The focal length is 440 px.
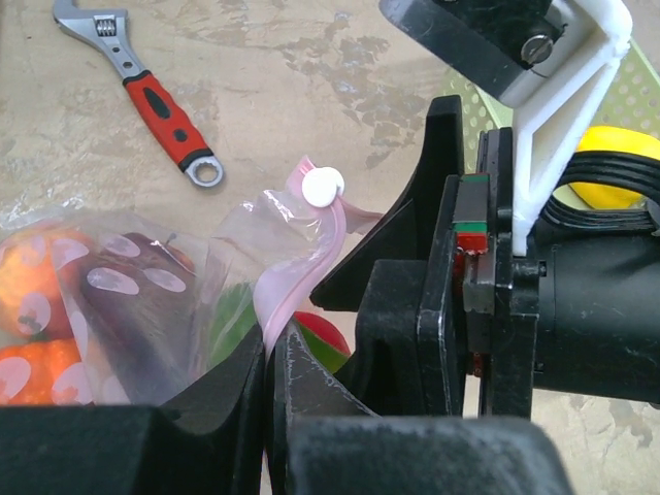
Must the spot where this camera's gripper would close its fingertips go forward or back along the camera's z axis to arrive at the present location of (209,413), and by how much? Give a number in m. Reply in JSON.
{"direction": "back", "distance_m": 0.076}

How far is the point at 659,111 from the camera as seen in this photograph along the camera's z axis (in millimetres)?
467

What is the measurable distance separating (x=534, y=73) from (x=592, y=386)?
0.289ft

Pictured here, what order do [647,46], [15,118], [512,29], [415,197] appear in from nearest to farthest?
1. [512,29]
2. [415,197]
3. [15,118]
4. [647,46]

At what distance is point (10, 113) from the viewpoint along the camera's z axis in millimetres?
375

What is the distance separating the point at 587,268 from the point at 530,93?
5.0cm

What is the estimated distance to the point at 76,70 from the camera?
1.330 feet

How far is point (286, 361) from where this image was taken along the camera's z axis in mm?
101

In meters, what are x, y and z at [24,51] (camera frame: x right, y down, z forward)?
(-0.291, -0.187, 0.400)

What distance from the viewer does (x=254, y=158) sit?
42.0cm

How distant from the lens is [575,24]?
0.292 feet

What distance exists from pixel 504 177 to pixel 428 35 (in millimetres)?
42

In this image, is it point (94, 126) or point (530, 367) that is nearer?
point (530, 367)

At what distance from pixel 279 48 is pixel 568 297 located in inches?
17.09

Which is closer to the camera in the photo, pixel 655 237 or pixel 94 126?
pixel 655 237

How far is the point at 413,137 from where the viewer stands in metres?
0.47

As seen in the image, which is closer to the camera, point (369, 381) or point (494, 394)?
point (369, 381)

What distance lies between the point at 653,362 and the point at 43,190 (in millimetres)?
415

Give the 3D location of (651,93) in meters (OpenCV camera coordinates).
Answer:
(0.326, -0.156, 0.470)

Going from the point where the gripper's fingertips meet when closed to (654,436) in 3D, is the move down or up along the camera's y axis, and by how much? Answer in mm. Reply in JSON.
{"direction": "down", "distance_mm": 148}

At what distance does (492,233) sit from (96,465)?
0.10 metres

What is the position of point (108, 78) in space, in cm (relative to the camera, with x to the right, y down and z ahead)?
(-21.3, -16.2, 41.1)

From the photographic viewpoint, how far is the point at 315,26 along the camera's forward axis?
0.49 meters

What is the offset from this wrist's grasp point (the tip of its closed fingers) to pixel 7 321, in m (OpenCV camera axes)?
(-0.180, 0.020, 0.109)

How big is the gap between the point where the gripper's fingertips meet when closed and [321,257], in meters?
0.03

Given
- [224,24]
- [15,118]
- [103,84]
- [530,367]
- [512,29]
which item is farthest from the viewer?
[224,24]

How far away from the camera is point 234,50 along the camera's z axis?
45.8 cm
